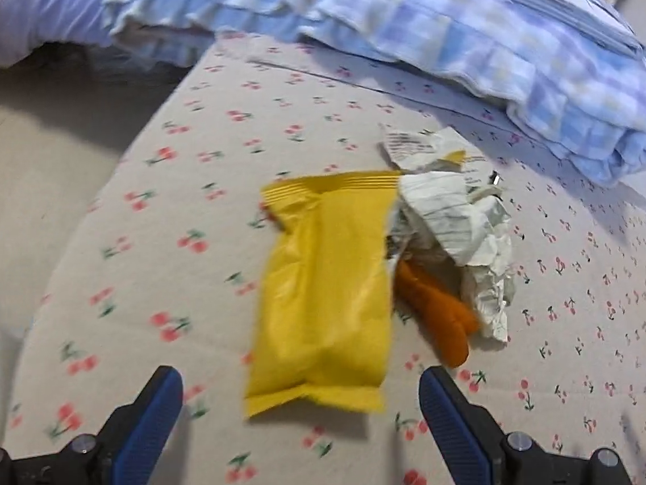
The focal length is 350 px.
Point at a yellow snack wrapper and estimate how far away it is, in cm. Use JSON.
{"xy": [321, 347], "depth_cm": 12.6}
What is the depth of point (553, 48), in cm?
21.0
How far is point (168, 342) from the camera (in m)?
0.142
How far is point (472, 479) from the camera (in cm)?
7.0
